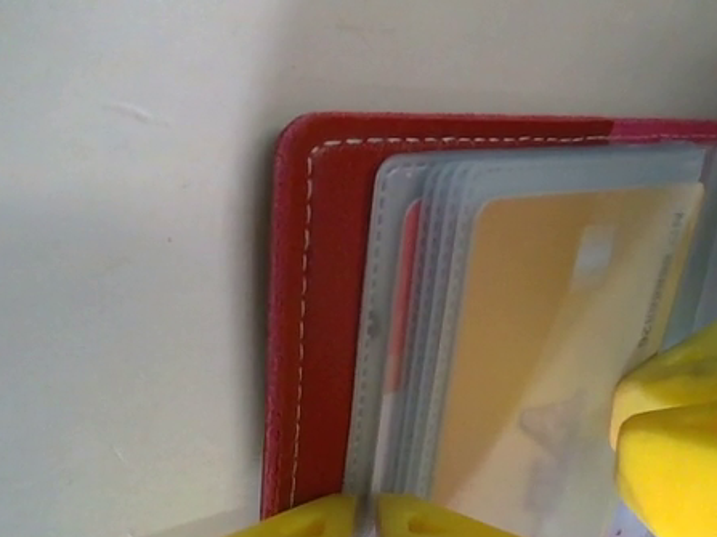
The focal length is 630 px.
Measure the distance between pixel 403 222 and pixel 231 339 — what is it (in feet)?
0.085

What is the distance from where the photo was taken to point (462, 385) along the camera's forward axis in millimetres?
87

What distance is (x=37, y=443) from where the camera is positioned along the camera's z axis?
0.227ft

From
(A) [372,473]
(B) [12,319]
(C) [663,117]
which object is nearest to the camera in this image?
(B) [12,319]

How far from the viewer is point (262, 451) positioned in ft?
0.285

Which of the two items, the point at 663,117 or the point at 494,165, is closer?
the point at 494,165

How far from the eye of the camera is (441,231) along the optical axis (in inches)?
3.04

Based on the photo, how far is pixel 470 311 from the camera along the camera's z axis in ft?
0.272

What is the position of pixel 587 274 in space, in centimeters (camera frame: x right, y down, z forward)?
(3.5, 0.1, 9.6)

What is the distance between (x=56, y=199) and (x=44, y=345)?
0.052 ft

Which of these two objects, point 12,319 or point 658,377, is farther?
point 658,377

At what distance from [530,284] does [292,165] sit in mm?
39

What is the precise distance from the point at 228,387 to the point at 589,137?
0.209 feet

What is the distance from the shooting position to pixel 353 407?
0.082 metres

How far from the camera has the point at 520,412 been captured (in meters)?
0.099

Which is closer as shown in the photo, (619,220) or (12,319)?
(12,319)

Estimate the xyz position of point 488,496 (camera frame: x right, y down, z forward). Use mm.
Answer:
(21, 38, 103)

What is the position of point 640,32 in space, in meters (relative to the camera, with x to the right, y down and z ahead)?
(0.045, -0.038, 0.102)

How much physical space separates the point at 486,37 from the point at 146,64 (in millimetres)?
46

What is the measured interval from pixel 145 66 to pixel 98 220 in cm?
1.6

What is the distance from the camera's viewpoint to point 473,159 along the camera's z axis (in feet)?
0.255

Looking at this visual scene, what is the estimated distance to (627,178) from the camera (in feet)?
0.313

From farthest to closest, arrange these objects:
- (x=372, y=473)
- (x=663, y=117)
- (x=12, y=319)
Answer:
(x=663, y=117), (x=372, y=473), (x=12, y=319)
